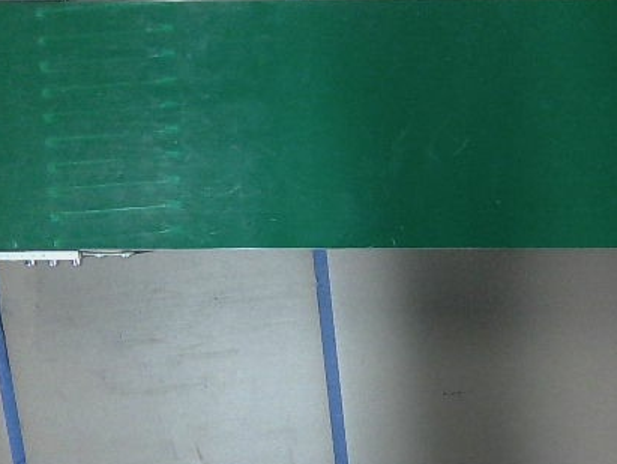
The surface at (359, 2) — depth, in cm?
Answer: 43.2 centimeters.
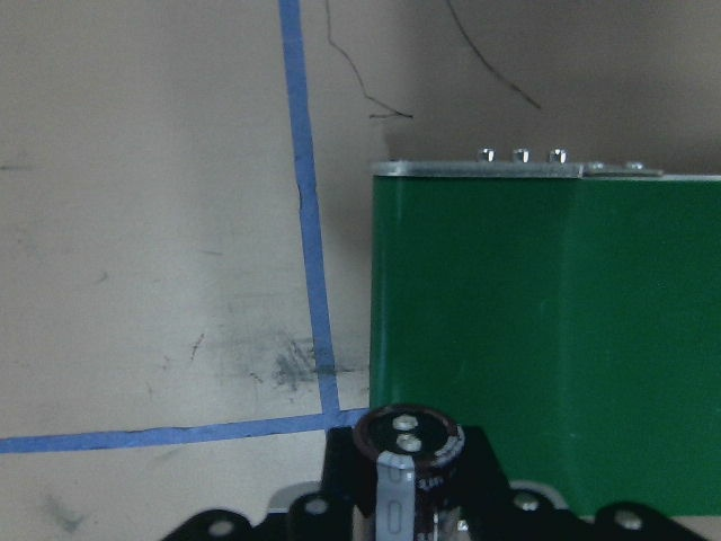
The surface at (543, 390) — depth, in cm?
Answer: 23.5 centimeters.
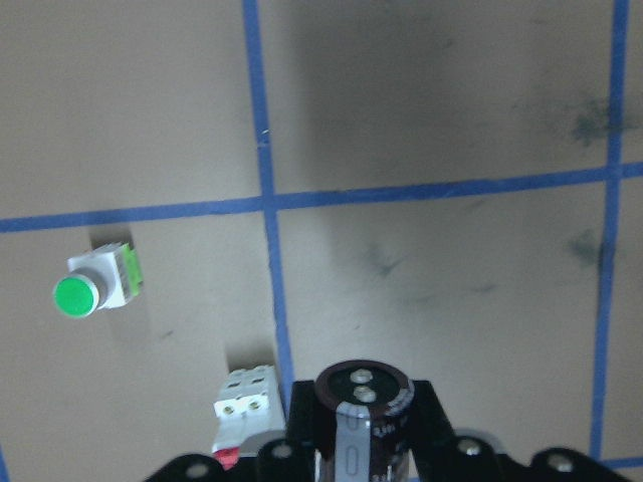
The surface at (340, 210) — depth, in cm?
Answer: 30.9 centimeters.
